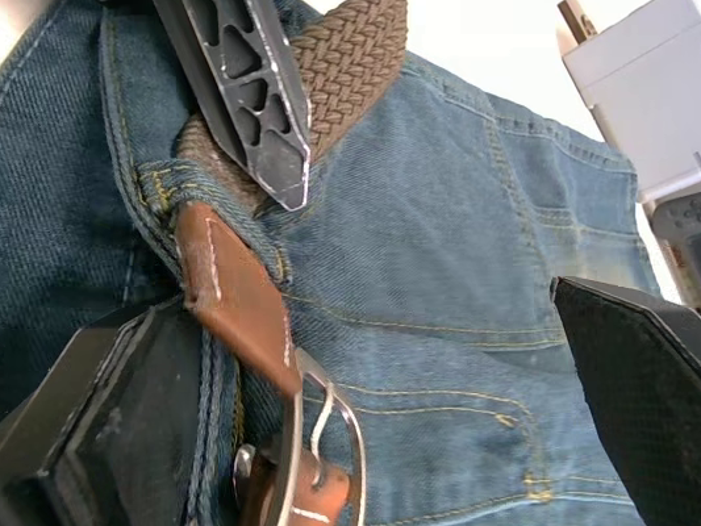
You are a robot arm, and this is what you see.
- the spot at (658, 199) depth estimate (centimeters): 59
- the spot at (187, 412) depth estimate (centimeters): 8
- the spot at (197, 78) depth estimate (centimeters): 13
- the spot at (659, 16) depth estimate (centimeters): 51
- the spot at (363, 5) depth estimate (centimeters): 15
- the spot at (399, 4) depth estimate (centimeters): 15
